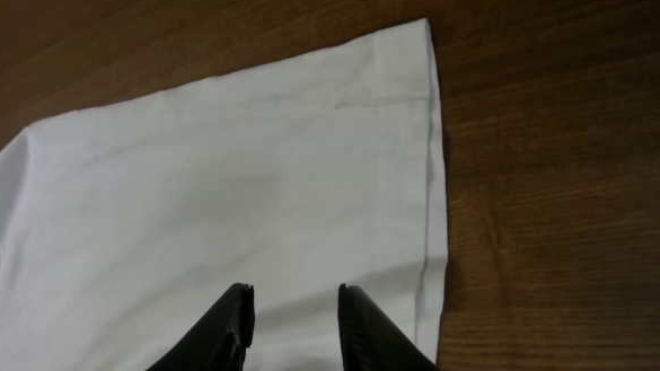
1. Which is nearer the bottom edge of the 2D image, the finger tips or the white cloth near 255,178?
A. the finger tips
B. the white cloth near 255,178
A. the finger tips
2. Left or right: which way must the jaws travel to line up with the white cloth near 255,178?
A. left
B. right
A. left
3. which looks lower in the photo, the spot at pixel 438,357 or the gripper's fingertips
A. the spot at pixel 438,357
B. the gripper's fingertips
A. the spot at pixel 438,357
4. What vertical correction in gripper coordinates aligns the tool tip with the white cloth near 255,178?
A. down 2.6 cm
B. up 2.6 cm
A. down 2.6 cm
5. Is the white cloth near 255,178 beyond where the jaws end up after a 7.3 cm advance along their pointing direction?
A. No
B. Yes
B. Yes
